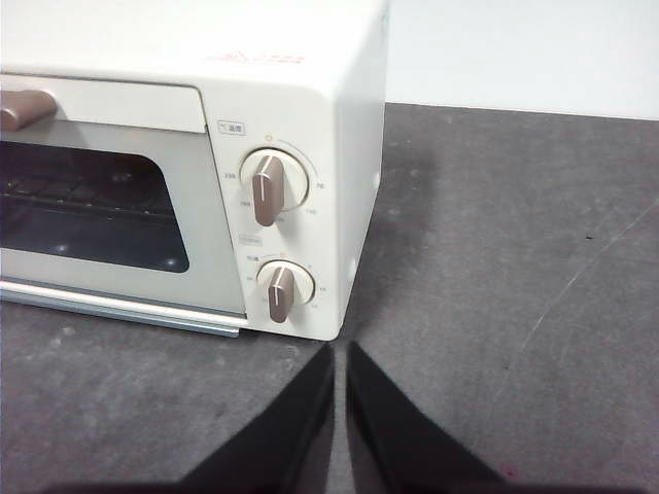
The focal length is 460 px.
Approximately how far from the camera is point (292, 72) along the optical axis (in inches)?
8.34

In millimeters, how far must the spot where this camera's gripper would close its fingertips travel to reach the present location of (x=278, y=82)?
135

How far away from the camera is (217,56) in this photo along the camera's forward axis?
22.7 cm

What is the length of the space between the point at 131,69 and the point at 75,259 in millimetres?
164

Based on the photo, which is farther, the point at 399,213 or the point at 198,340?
the point at 399,213

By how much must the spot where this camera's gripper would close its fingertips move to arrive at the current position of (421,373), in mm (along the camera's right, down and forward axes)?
(59, 61, 208)

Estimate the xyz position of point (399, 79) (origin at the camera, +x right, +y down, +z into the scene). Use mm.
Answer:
(89, -242, 678)

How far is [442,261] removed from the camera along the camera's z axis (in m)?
0.424

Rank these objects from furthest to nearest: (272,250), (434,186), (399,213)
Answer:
(434,186), (399,213), (272,250)

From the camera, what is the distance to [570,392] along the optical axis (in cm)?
31.9

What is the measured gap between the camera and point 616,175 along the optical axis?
539 millimetres

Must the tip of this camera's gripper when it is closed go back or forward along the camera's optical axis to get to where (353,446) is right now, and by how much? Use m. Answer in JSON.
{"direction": "back", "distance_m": 0.017}

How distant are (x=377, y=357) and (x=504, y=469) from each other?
0.107 metres

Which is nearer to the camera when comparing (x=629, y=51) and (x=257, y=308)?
(x=257, y=308)

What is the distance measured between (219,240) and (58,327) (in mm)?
181

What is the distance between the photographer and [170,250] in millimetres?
299

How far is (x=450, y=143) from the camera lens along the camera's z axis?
0.601 m

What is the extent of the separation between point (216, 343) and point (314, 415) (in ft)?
0.939

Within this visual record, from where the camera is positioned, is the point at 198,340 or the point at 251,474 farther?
the point at 198,340

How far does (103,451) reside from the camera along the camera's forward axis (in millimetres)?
287

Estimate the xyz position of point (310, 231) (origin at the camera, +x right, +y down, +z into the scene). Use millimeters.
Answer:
(-15, -8, 257)

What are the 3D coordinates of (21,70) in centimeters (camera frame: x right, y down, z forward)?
(-15.5, -8.6, 22.7)

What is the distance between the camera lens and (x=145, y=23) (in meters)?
0.267

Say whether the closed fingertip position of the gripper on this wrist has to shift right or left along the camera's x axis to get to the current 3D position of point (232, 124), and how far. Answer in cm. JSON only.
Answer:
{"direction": "left", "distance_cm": 5.2}

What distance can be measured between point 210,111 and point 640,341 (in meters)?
0.347

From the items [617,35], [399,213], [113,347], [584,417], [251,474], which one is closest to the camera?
[251,474]

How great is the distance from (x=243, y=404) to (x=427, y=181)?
0.328 meters
